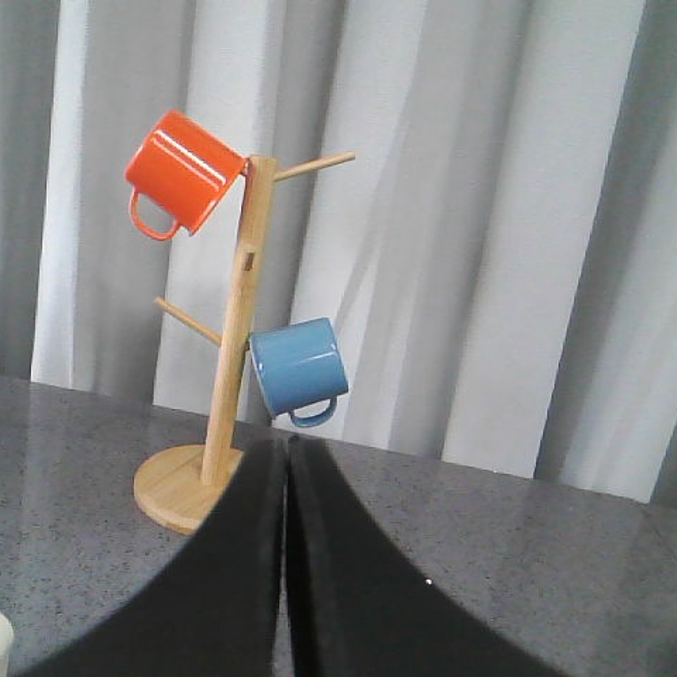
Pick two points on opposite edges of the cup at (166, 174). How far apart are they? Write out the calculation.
Physical span: about 6.7 cm
Endpoints: (136, 153), (213, 208)
Span in the image = sqrt((213 - 136)^2 + (208 - 153)^2) = 95 px
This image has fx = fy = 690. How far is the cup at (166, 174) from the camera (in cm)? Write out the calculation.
Depth = focal length * physical span / span in the image = 690 * 6.7 / 95 = 48.7 cm
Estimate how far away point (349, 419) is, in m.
0.737
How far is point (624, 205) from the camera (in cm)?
65.2
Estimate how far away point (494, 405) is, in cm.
71.1
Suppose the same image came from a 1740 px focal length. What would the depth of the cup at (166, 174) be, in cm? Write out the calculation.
Depth = focal length * physical span / span in the image = 1740 * 6.7 / 95 = 122.7 cm
